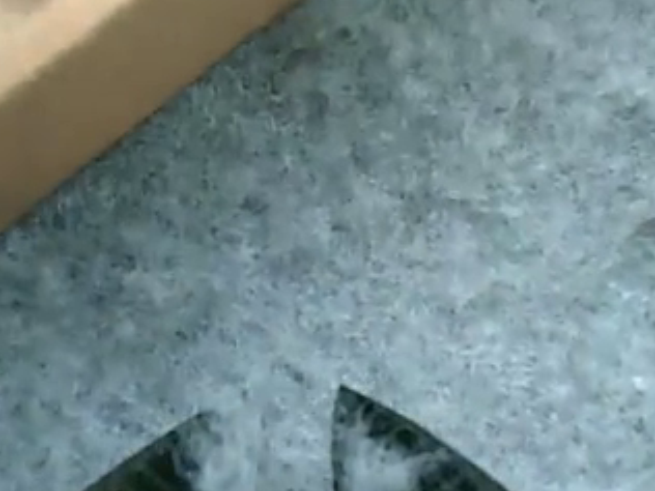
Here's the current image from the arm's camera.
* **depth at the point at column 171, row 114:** 13.7 cm.
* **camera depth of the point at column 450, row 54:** 13.8 cm.
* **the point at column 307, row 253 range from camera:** 13.5 cm.
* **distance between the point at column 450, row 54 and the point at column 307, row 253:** 3.6 cm.
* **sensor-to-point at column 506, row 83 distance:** 13.7 cm.
